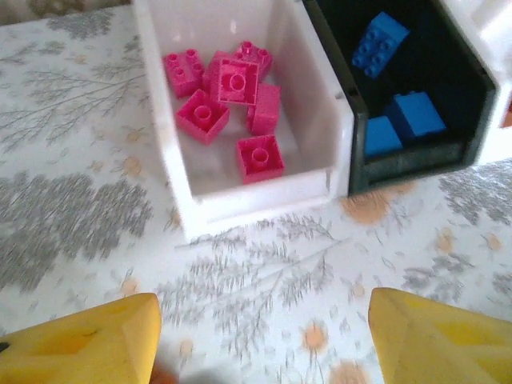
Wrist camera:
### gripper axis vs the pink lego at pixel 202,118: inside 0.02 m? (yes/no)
No.

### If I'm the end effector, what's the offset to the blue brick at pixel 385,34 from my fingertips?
0.110 m right, 0.079 m up and 0.240 m forward, gripper frame.

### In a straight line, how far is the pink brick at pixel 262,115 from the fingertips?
It's 0.178 m.

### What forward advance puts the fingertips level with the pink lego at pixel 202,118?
0.187 m ahead.

